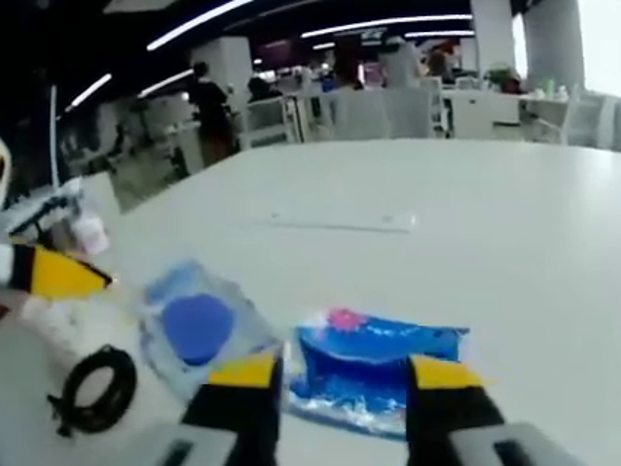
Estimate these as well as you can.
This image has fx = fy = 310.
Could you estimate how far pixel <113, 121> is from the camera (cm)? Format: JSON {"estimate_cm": 451.6}
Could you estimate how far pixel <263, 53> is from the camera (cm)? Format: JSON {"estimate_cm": 315.0}
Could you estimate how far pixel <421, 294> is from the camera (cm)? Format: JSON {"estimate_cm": 29.4}
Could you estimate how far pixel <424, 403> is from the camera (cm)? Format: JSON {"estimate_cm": 7.0}
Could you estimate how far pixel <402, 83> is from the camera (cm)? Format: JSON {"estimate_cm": 221.8}
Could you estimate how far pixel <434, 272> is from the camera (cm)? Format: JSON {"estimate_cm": 31.9}
